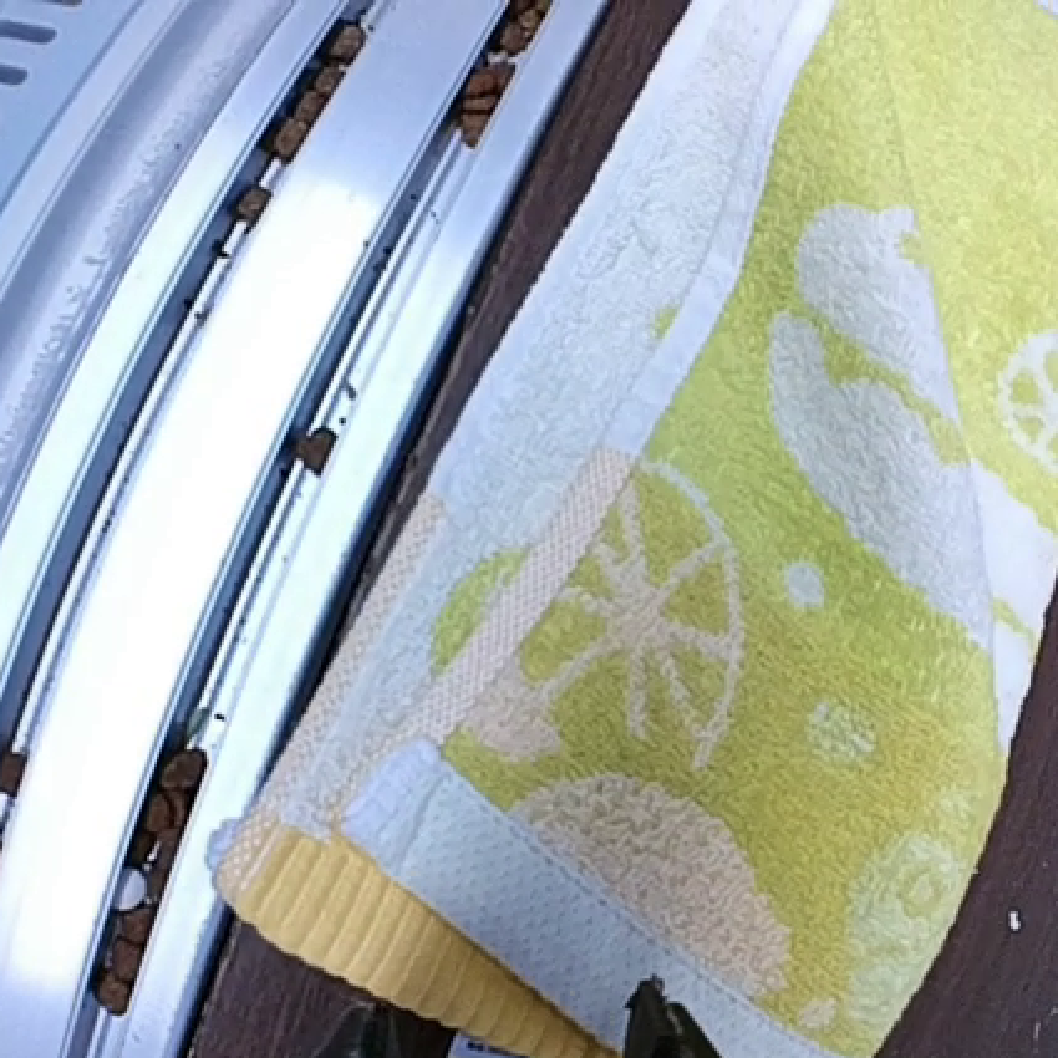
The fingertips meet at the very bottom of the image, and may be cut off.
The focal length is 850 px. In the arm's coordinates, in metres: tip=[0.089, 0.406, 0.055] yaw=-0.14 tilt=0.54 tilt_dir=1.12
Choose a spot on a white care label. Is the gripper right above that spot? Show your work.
White care label: at (471, 1051)
Going straight down, the gripper lands at: (475, 954)
Offset right in the image ≈ 0.000 m
Offset up in the image ≈ -0.021 m
Image right, in the arm's axes = (cos(yaw), sin(yaw)) = (cos(-0.14), sin(-0.14)) = (0.990, -0.140)
Image up, in the arm's axes = (-sin(yaw), cos(yaw)) = (0.140, 0.990)
Move = offset right × image right + offset up × image up = 0.000 × (0.990, -0.140) + (-0.021) × (0.140, 0.990) = (-0.003, -0.021) m
New position = tip + move = (0.089, 0.406) + (-0.003, -0.021) = (0.086, 0.385) m
Length of the move = √((-0.003)² + (-0.021)²) = 0.021 m
Lined up (within 0.02 m)? 0.021 ≥ 0.02, so no
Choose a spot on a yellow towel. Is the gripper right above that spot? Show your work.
Yellow towel: at (665, 710)
Going straight down, the gripper lands at: (475, 954)
Offset right in the image ≈ 0.032 m
Offset up in the image ≈ 0.040 m
Image right, in the arm's axes = (cos(yaw), sin(yaw)) = (cos(-0.14), sin(-0.14)) = (0.990, -0.140)
Image up, in the arm's axes = (-sin(yaw), cos(yaw)) = (0.140, 0.990)
Move = offset right × image right + offset up × image up = 0.032 × (0.990, -0.140) + 0.040 × (0.140, 0.990) = (0.037, 0.035) m
New position = tip + move = (0.089, 0.406) + (0.037, 0.035) = (0.126, 0.441) m
Length of the move = √(0.037² + 0.035²) = 0.051 m
Lined up (within 0.02 m)? 0.051 ≥ 0.02, so no
